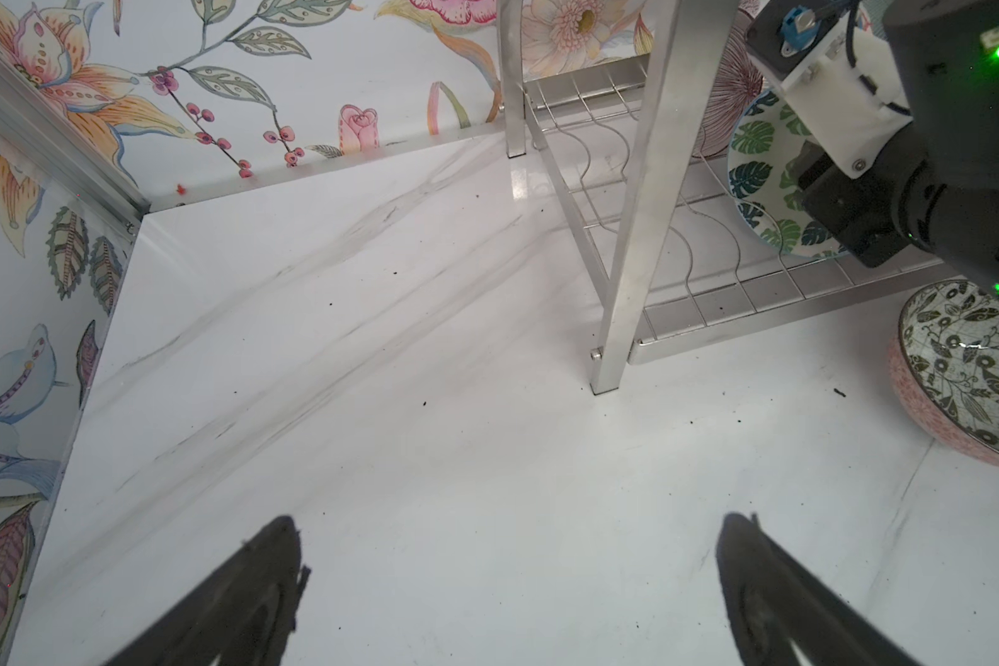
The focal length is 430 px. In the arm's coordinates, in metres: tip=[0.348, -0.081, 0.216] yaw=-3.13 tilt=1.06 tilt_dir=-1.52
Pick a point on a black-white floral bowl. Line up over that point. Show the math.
Black-white floral bowl: at (992, 368)
Going straight down, the gripper lands at: (533, 581)
Gap right in the picture ≈ 0.325 m
Gap up in the picture ≈ 0.111 m
Picture right, in the arm's axes = (cos(yaw), sin(yaw)) = (cos(-3.13), sin(-3.13)) = (-1.000, -0.012)
Picture up, in the arm's axes = (-sin(yaw), cos(yaw)) = (0.012, -1.000)
Move = gap right × picture right + gap up × picture up = 0.325 × (-1.000, -0.012) + 0.111 × (0.012, -1.000) = (-0.324, -0.115) m
Goal = tip + move = (0.348, -0.081) + (-0.324, -0.115) = (0.024, -0.196) m
Length of the move = √((-0.324)² + (-0.115)²) = 0.344 m
Lined up before the move (within 0.02 m)? 0.344 ≥ 0.02, so no
